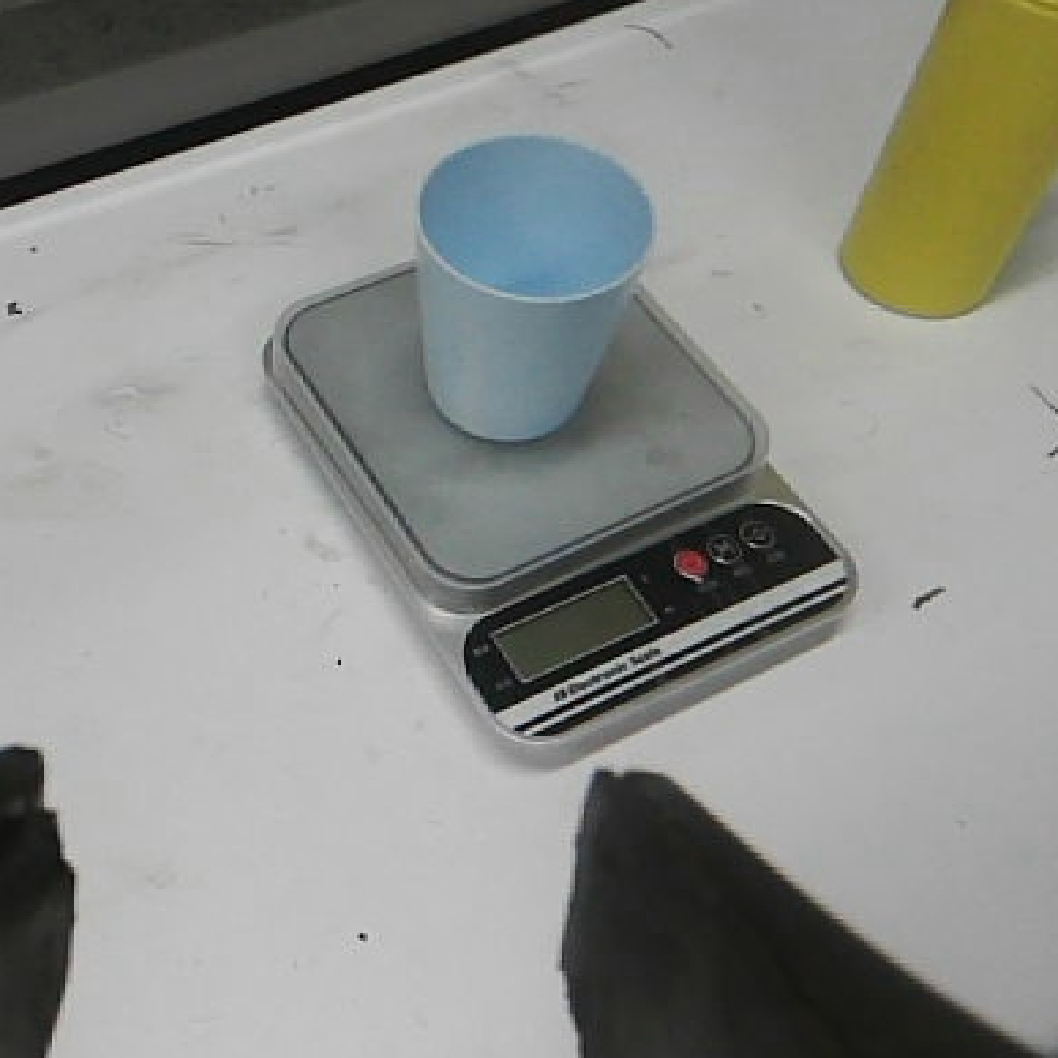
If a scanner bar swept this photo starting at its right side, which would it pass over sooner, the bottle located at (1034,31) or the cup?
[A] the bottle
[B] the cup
[A]

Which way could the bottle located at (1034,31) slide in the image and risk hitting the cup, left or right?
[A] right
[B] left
[B]

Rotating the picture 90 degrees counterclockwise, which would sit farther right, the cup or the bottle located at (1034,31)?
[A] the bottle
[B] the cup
[B]

